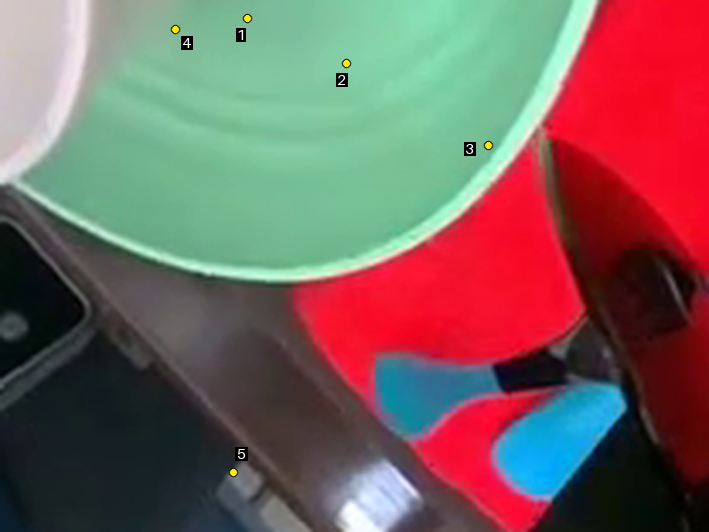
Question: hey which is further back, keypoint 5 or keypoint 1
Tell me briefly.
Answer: keypoint 5

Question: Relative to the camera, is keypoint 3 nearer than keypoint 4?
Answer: Yes

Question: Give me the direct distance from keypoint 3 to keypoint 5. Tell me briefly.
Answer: Just about 21.1 cm.

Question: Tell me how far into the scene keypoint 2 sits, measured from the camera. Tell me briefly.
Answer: The depth is 22.6 cm.

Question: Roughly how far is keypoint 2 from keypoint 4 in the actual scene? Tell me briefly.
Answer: 5.0 cm

